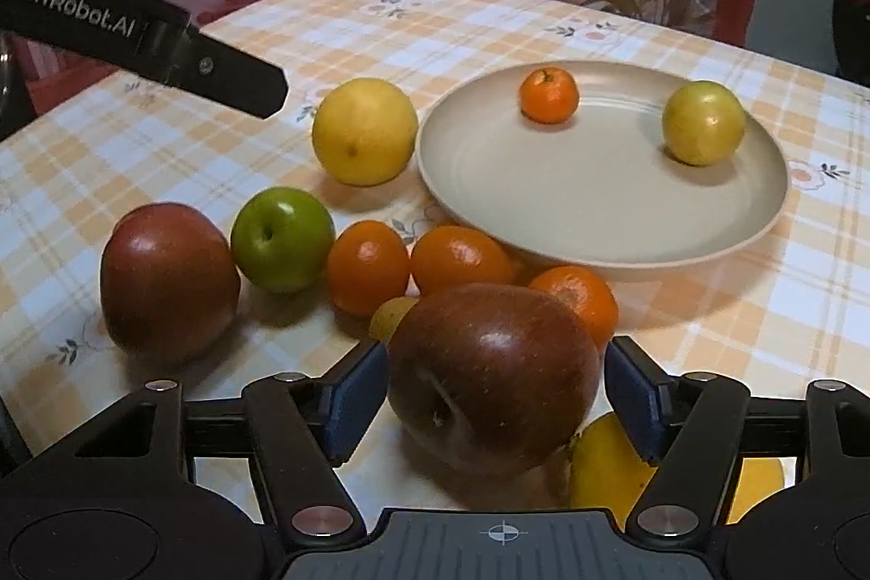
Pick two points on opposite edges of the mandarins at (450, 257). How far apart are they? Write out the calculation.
Physical size ≈ 3.8 cm
Edge pixels: (411, 263), (504, 250)
Size in pixels = √((504 - 411)² + (263 - 250)²) = 94 px
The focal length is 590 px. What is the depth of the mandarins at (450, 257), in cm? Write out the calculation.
Depth = focal length · physical size / size in pixels = 590 · 3.8 / 94 = 23.9 cm
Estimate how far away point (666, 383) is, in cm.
10.0
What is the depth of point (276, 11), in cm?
54.6
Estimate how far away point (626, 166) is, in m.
0.318
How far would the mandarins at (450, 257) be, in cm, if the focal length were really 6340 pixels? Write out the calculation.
Depth = focal length · physical size / size in pixels = 6340 · 3.8 / 94 = 256.3 cm
